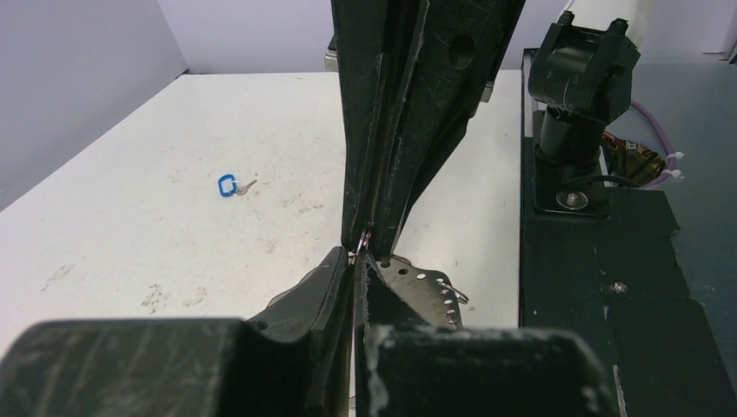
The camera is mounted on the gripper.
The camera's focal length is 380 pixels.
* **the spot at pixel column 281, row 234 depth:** 42.4 centimetres
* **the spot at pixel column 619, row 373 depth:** 27.0 centimetres
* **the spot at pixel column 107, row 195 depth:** 52.8 centimetres
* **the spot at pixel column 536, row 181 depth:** 41.3 centimetres
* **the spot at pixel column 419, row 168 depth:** 13.1 centimetres
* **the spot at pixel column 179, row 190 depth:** 51.0 centimetres
